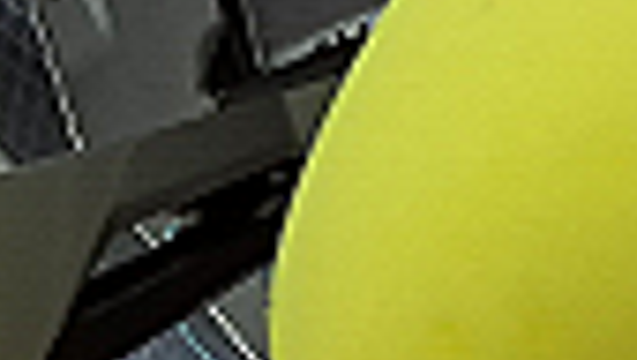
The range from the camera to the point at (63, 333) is 8.3 inches.
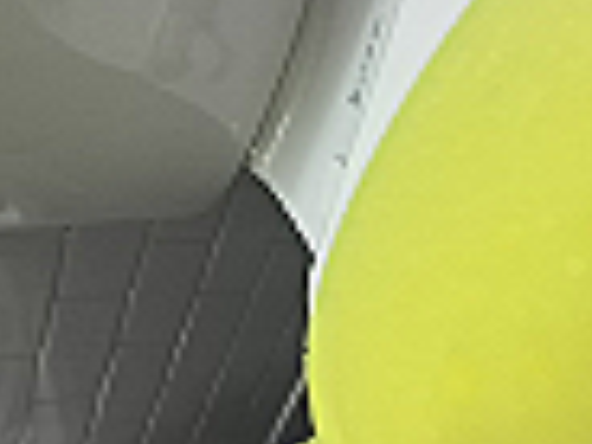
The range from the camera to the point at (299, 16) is 13.9 inches.
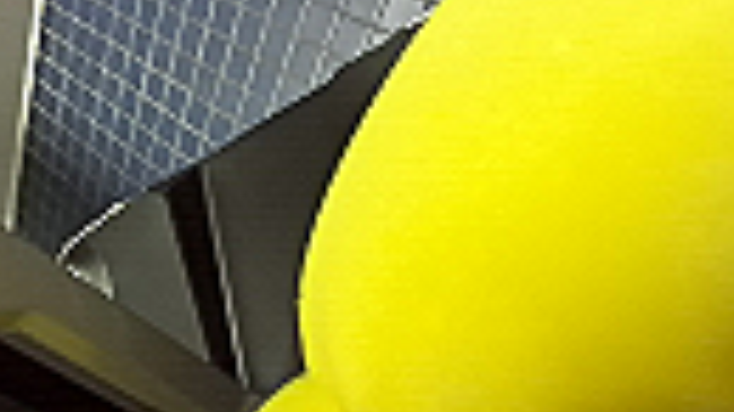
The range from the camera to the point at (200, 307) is 17.4 inches.
